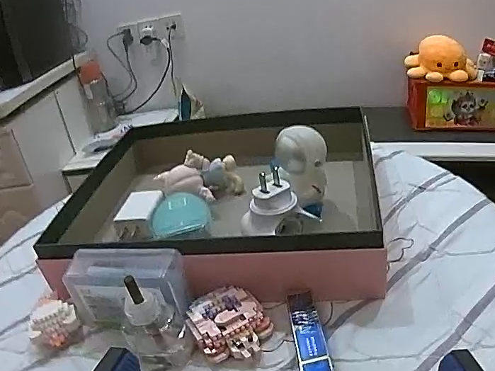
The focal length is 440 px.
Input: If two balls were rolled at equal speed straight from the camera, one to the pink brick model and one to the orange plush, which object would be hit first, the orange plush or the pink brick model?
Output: the pink brick model
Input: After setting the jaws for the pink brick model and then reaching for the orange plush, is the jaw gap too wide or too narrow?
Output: too narrow
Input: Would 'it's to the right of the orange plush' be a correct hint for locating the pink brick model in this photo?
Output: no
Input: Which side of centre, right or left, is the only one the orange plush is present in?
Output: right
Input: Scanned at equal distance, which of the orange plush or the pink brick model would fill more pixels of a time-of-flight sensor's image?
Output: the orange plush
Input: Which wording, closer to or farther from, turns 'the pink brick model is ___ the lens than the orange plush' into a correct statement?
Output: closer to
